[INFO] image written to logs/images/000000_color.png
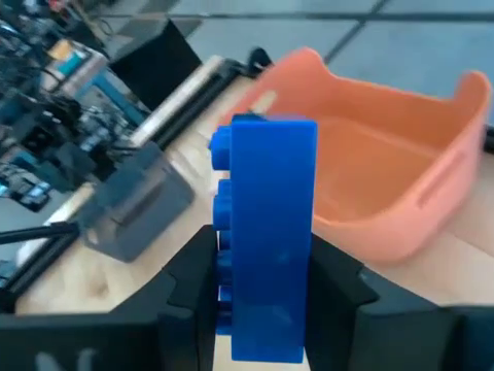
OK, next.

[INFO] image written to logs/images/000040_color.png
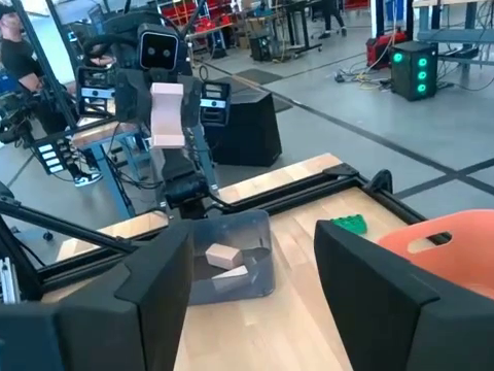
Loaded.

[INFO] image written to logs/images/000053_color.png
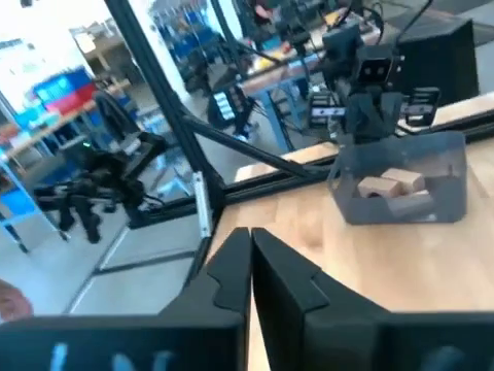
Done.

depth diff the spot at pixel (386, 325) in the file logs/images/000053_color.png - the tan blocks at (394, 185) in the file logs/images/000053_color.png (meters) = -0.524
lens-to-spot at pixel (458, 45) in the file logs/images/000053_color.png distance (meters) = 2.090
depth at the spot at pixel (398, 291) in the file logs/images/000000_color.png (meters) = 0.065
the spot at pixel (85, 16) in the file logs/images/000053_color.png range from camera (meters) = 4.422
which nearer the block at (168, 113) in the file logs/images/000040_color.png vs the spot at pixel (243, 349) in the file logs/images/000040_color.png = block at (168, 113) in the file logs/images/000040_color.png
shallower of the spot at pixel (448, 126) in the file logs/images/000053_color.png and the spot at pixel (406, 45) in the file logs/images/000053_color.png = spot at pixel (448, 126) in the file logs/images/000053_color.png
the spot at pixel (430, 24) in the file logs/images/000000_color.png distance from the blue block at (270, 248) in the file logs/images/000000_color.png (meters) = 2.127
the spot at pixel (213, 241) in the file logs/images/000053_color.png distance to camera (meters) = 0.685
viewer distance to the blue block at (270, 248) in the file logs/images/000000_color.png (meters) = 0.081
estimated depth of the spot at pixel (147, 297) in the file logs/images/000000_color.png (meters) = 0.060
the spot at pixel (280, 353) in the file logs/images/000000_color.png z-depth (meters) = 0.089
